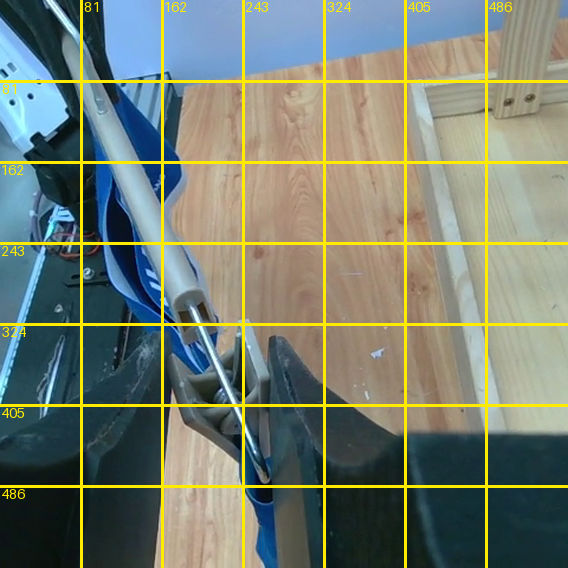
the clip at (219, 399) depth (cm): 14
